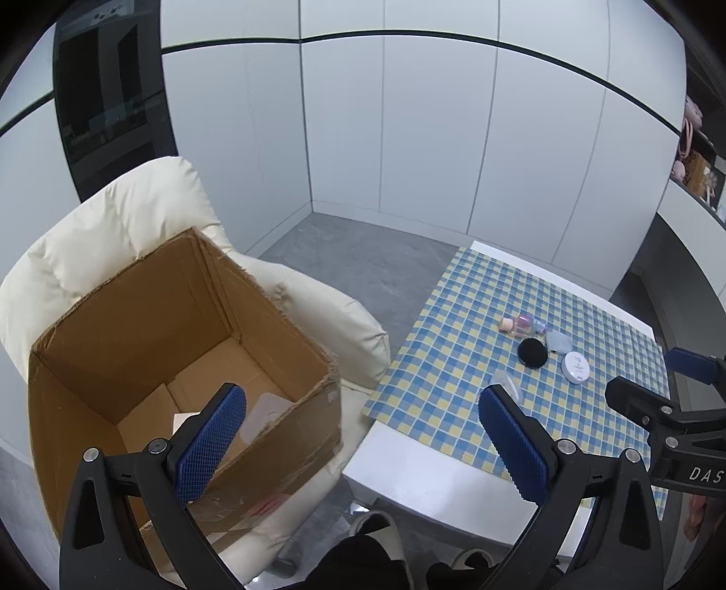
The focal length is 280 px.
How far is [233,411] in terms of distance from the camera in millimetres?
100

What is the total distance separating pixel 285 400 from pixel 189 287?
0.662ft

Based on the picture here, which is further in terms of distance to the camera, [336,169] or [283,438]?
[336,169]

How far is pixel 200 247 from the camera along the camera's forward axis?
308 mm

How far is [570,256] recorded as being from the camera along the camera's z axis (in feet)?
3.376

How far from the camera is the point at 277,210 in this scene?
4.199 ft

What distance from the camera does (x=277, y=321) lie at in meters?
0.242

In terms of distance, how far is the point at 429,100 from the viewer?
867 millimetres

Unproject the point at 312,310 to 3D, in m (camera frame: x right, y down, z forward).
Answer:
(-0.062, 0.003, 0.363)

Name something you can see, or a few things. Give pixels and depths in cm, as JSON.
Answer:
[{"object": "brown box", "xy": [182, 345], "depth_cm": 36.2}]

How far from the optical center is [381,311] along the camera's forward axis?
105.5cm

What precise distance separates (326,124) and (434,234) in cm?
77.6

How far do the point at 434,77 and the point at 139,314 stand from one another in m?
1.188

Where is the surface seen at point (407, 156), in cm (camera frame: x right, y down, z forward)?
(21.3, -67.5, 110.2)

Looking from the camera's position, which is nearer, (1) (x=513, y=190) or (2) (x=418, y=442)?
(2) (x=418, y=442)

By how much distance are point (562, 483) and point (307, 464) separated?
0.829 ft

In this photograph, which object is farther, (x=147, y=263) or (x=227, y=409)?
(x=147, y=263)

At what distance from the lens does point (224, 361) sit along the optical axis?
1.330ft
